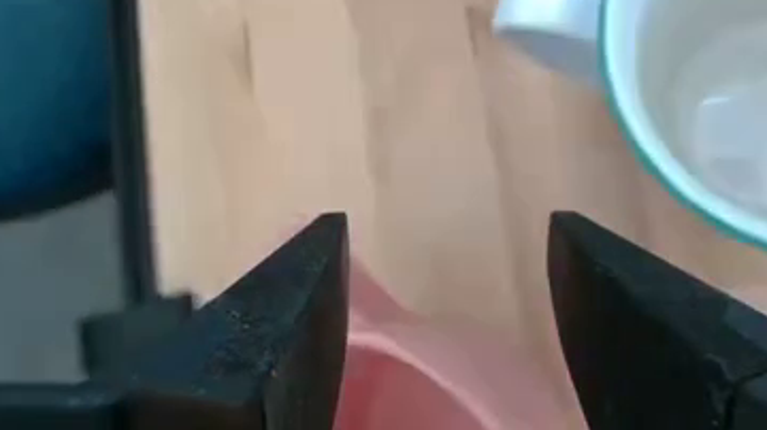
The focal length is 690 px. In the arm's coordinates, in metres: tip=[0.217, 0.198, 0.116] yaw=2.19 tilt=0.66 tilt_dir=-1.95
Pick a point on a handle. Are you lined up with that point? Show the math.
Handle: pixel (546, 22)
Going straight down, the gripper lands at: (579, 239)
Gap right in the image: about 0.009 m (as if seen from straight overhead; perspective puts the point's pixel left of the landing spot)
Gap up in the image: about 0.045 m
Image right, in the arm's axes = (cos(yaw), sin(yaw)) = (cos(2.19), sin(2.19)) = (-0.580, 0.814)
Image up, in the arm's axes = (-sin(yaw), cos(yaw)) = (-0.814, -0.580)
Move = gap right * image right + gap up * image up = 0.009 * (-0.580, 0.814) + 0.045 * (-0.814, -0.580) = (-0.042, -0.019) m
New position = tip + move = (0.217, 0.198) + (-0.042, -0.019) = (0.175, 0.179) m
Distance to move = sqrt((-0.042)^2 + (-0.019)^2) = 0.046 m
Lined up (within 0.02 m)? 0.046 >= 0.02, so no
